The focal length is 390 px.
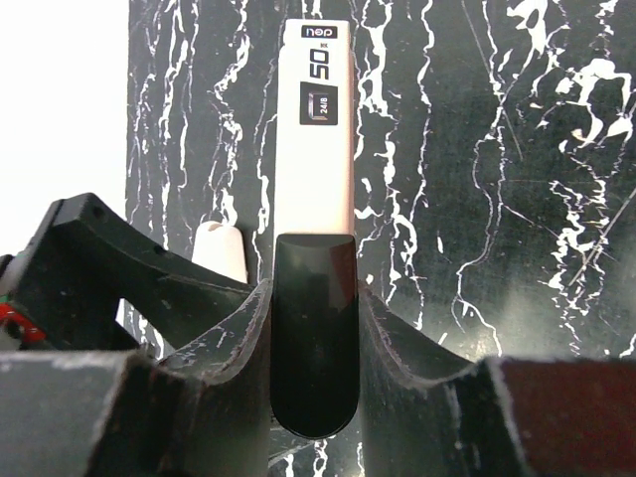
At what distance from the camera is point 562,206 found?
20.2 centimetres

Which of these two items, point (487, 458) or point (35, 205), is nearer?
point (487, 458)

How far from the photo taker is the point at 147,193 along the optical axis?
0.494 m

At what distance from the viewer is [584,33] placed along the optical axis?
193 mm

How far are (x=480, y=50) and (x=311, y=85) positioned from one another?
0.146 meters

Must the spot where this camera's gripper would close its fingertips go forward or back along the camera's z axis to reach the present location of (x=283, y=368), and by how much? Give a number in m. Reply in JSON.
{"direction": "back", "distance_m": 0.028}

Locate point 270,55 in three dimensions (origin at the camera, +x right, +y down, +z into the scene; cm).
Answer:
(-4.5, -16.4, 33.8)

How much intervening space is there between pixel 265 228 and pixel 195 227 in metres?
0.116

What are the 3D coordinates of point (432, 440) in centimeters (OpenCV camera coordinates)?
(1.7, 3.0, 5.9)

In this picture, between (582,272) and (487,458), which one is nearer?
(487,458)

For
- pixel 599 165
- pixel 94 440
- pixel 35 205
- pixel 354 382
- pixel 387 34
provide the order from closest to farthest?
pixel 94 440
pixel 354 382
pixel 599 165
pixel 387 34
pixel 35 205

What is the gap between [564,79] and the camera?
199 mm

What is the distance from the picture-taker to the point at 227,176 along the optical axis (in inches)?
15.19

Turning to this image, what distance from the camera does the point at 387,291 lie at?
27.5cm

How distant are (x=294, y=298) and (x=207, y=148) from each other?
32.6 cm

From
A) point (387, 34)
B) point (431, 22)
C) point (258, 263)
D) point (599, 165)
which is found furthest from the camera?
point (258, 263)

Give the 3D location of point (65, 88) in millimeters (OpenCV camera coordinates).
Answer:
(-336, -201, 504)

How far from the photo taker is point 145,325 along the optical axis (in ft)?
1.692

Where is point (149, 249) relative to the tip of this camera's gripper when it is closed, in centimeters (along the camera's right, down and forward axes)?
(-7.7, -1.6, 2.9)

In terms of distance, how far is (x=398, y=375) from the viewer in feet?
0.249

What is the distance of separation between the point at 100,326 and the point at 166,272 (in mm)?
34

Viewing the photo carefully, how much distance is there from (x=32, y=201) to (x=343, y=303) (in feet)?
1.765

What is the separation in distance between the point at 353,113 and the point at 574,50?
14.3 cm

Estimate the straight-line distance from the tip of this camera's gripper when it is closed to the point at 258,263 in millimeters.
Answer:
220

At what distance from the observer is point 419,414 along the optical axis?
6.4cm

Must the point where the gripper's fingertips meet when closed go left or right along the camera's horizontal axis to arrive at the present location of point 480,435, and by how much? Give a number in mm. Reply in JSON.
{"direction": "right", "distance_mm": 22}

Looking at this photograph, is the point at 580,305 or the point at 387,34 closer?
the point at 580,305
